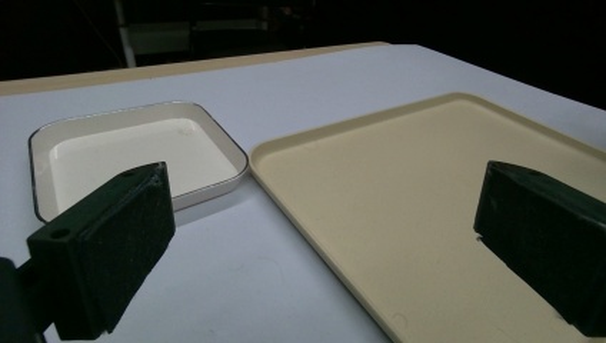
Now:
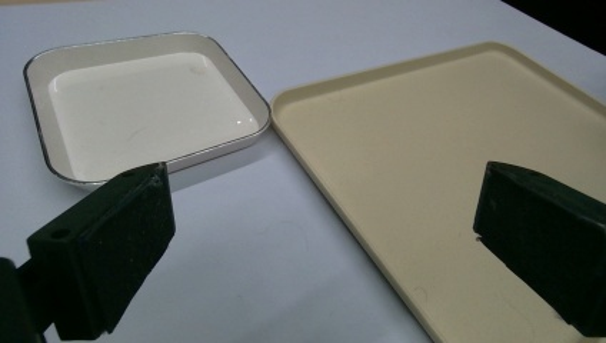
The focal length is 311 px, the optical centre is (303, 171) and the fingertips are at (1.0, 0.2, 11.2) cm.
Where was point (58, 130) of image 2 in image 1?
[53, 190]
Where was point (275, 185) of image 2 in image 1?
[252, 225]
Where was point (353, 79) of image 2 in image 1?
[328, 129]
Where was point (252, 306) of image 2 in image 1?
[224, 340]
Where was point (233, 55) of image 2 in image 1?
[217, 117]
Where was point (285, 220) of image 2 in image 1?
[261, 257]
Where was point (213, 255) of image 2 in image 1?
[188, 291]
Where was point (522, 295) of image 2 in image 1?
[510, 317]
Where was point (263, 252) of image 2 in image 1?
[238, 287]
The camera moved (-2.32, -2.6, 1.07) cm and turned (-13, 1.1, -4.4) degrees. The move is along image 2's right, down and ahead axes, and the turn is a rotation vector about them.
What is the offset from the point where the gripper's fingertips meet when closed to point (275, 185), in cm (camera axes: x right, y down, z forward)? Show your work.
Same point in image 1: (252, 225)
Lens distortion: small
With the camera's turn undone = (252, 225) rotated by (13, -1.1, 4.4) degrees = (245, 150)
Shift in y = 150 − 185 = -35 px
Pixels from centre = 150 − 171 = -21 px
Depth = (focal length × move down − pixels from centre × move ahead) / shift = (311 × (-2.6) − (-21) × 1.07) / (-35) = (-808.6 − (-22.47)) / (-35) = -786.13 / (-35) = 22.5 cm
Right of the camera = (x − centre x) × depth / focal length = (275 − 303) × 22.5 / 311 = -2.0 cm
Down from the camera = (y − centre y) × depth / focal length = (185 − 171) × 22.5 / 311 = 1.0 cm
Offset = (right, down, depth) − fingertips = (-2.0, 1.0, 22.5) − (1.0, 0.2, 11.2) = (-3.0, 0.8, 11.3) cm
If I closed now, would that point be between the fingertips? no
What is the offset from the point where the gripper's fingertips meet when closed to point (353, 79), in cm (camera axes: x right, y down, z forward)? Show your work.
Same point in image 1: (328, 129)
Lens distortion: small
With the camera's turn undone = (328, 129) rotated by (13, -1.1, 4.4) degrees = (329, 56)
Shift in x = 329 − 353 = -24 px
Pixels from centre = 329 − 303 = 26 px
Depth = (focal length × move right − pixels from centre × move ahead) / shift = (311 × (-2.32) − 26 × 1.07) / (-24) = (-721.52 − 27.82) / (-24) = -749.34 / (-24) = 31.2 cm
Right of the camera = (x − centre x) × depth / focal length = (353 − 303) × 31.2 / 311 = 5.0 cm
Down from the camera = (y − centre y) × depth / focal length = (79 − 171) × 31.2 / 311 = -9.2 cm
Offset = (right, down, depth) − fingertips = (5.0, -9.2, 31.2) − (1.0, 0.2, 11.2) = (4.0, -9.4, 20.0) cm
If I closed now, would that point be between the fingertips? no
